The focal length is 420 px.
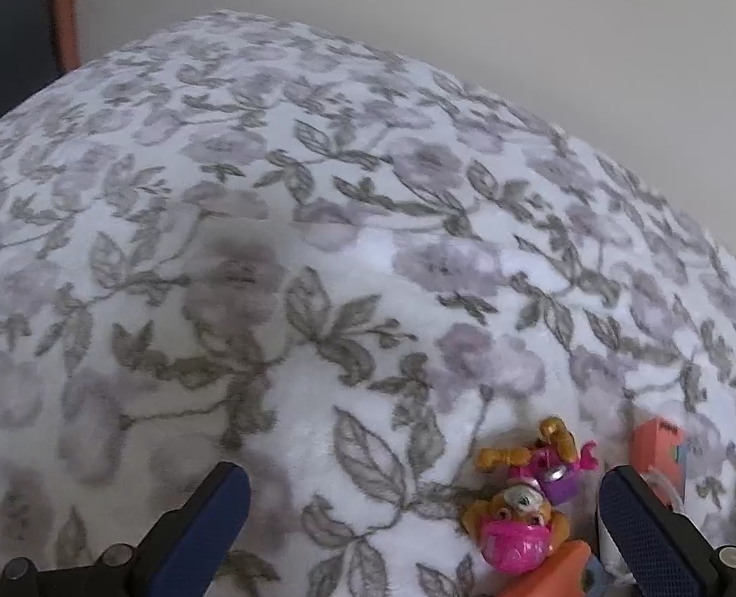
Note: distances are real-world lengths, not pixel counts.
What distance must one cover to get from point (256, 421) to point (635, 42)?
0.491 m

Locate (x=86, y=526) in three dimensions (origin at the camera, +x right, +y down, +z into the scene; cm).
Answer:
(-14.4, 10.5, 15.1)

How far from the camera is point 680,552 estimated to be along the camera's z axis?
54mm

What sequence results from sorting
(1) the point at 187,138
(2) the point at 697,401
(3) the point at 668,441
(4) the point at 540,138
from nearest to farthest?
(3) the point at 668,441, (2) the point at 697,401, (1) the point at 187,138, (4) the point at 540,138

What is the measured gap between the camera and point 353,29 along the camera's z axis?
497 millimetres

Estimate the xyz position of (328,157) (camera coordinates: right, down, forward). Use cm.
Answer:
(-3.3, -11.3, 32.4)

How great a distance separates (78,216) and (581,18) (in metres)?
0.509

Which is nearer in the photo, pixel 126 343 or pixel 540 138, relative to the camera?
pixel 126 343

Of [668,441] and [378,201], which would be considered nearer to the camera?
[668,441]

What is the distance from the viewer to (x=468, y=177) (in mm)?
330

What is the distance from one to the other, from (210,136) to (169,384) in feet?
0.742

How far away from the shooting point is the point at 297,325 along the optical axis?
231mm

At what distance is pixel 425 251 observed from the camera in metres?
0.268

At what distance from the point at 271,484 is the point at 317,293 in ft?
0.362

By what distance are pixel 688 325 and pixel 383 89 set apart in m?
0.366

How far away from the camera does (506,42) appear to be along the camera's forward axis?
40.6 centimetres

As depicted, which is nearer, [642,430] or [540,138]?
[642,430]

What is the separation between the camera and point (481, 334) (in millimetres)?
242

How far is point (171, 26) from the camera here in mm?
508

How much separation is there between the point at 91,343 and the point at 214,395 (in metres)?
0.088

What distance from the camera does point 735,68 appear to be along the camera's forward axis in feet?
0.864

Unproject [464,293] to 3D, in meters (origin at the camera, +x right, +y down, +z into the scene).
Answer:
(0.059, -0.003, 0.255)

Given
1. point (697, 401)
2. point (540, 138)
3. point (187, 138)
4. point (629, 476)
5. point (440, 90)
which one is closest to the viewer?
point (629, 476)
